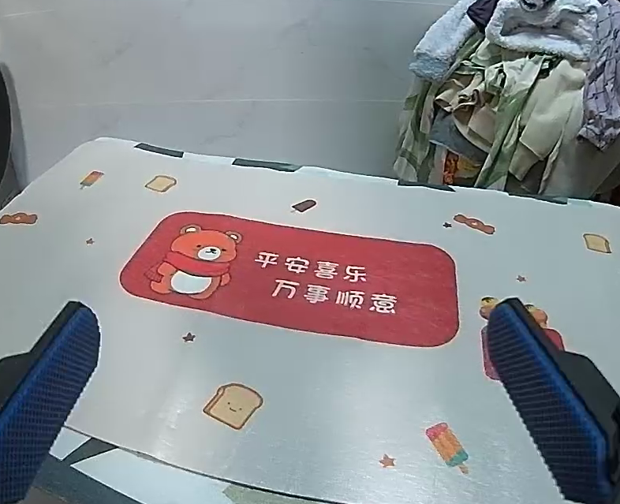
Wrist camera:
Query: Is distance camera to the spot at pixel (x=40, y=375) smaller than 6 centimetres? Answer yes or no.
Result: No.
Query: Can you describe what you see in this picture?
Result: A pale mat with cartoon prints and a red panel of white Chinese characters covers a table, with a pile of clothes behind it and two blue gripper fingers at the sides.
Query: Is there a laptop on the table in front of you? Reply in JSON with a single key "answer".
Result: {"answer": "no"}
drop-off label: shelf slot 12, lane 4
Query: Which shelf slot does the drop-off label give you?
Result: The label gives shelf slot 12.
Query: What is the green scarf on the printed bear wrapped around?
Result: The bear's scarf is red, not green; it's around its neck.
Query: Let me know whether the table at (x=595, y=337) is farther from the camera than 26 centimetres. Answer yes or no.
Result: Yes.
